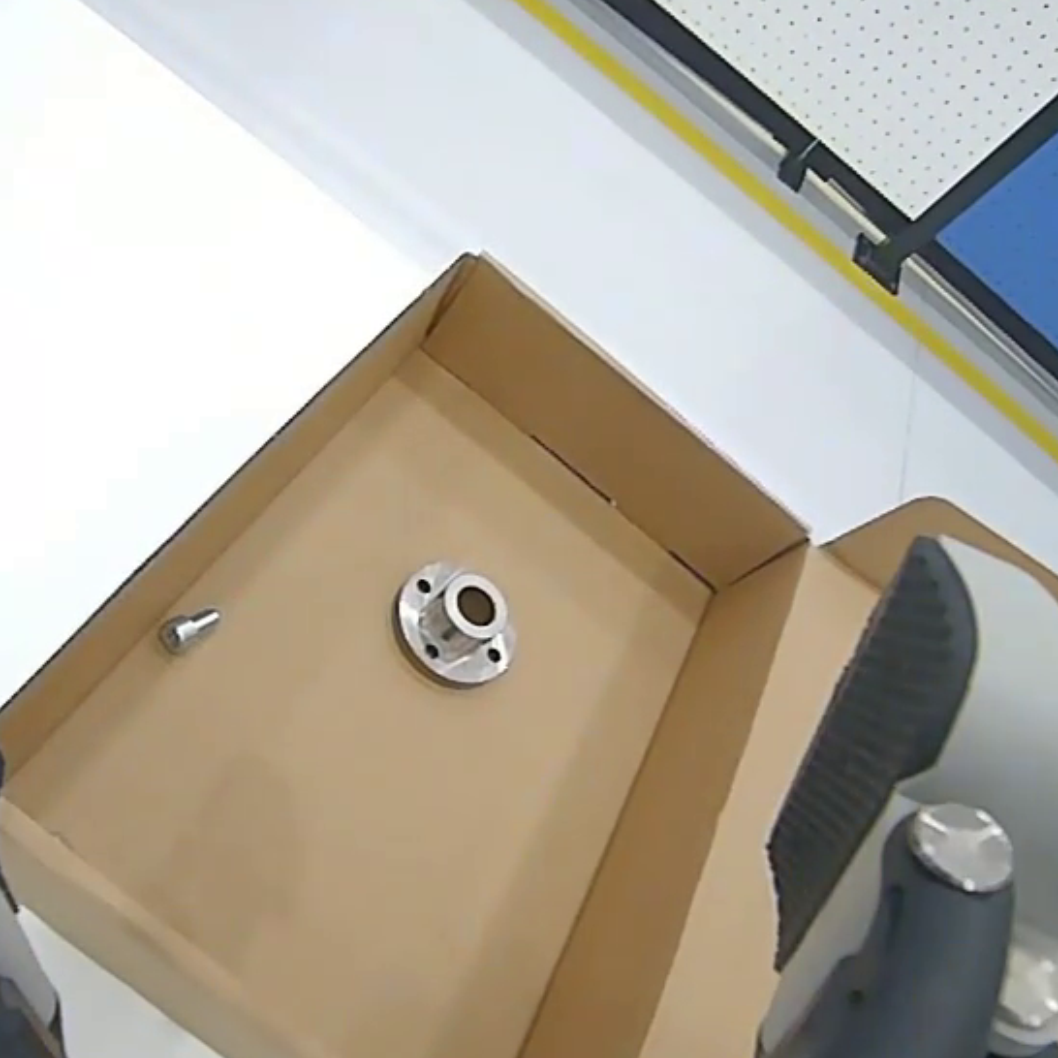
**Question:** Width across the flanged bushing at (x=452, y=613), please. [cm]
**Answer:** 4.6 centimeters

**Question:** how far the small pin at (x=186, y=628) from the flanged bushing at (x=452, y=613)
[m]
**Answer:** 0.101 meters

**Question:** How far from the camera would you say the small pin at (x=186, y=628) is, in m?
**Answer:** 0.335 meters

